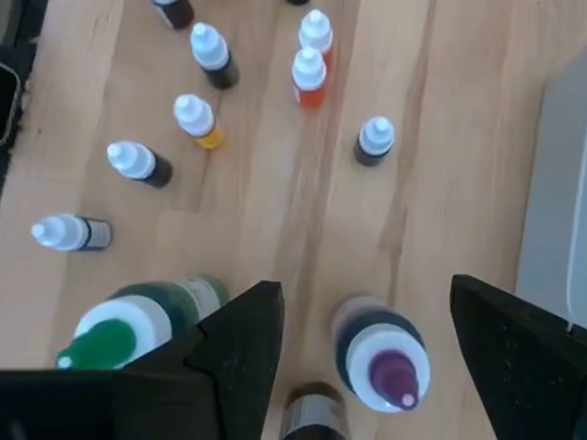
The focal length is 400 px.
Q1. Is the target, the larger green-capped bottle at 133,324, left or right of where the fingers are? Tell me briefly.
A1. Pretty sure it's left.

Q2. Up or down, and how much, to bring the fingers in line with the larger green-capped bottle at 133,324 in the wrist camera picture? Use cm. No need to be exact. Tell me briefly.
A2. Nudge it 2cm down.

Q3. How far apart are the fingertips and the purple-tipped bottle at 380,358? Use cm. No need to be exact. Tell me briefly.
A3. The gap is 3cm.

